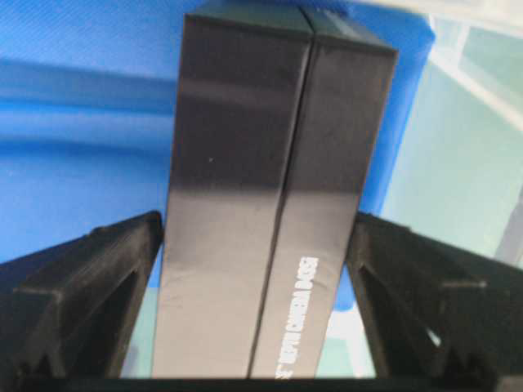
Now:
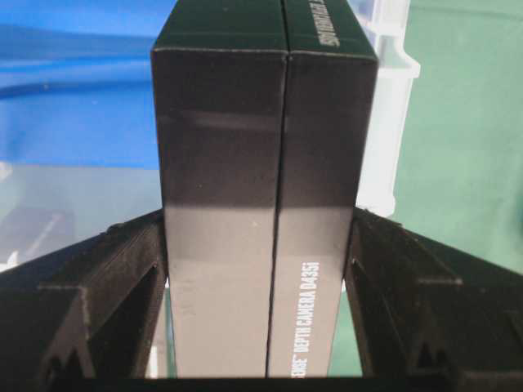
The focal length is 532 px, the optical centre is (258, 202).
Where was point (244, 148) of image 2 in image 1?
moved
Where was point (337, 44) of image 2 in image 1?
moved
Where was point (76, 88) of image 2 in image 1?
out of view
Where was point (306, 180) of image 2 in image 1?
moved
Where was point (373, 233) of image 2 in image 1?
on the gripper
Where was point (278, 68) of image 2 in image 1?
moved
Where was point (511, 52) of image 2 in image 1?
out of view
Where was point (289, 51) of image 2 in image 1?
moved
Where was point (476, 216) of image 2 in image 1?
out of view
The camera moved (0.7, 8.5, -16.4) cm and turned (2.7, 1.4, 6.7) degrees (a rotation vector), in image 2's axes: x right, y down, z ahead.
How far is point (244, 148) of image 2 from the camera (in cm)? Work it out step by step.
In image 1: it moved, so can't triangulate
Depth by eye ≈ 13.1 cm
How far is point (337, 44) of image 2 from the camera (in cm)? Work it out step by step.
In image 1: it moved, so can't triangulate
Depth by eye ≈ 12.3 cm
